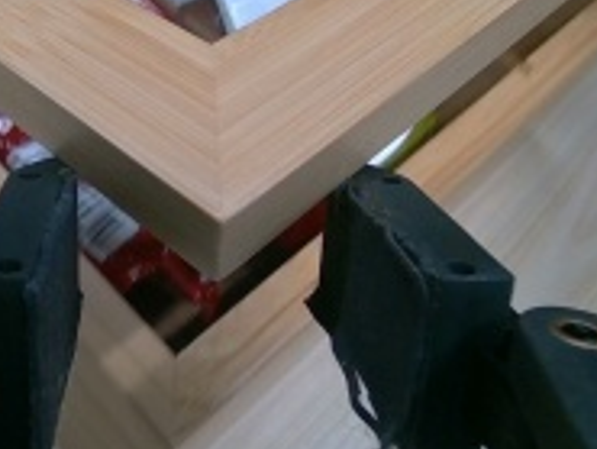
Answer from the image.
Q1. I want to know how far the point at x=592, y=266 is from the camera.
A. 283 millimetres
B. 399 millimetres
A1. A.

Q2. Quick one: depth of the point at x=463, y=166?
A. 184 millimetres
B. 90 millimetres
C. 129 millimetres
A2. A.

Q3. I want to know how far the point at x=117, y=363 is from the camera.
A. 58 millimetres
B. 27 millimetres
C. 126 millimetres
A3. C.

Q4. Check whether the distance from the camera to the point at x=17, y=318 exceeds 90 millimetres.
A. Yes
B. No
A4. B.

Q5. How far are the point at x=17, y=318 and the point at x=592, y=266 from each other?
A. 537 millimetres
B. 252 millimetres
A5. B.

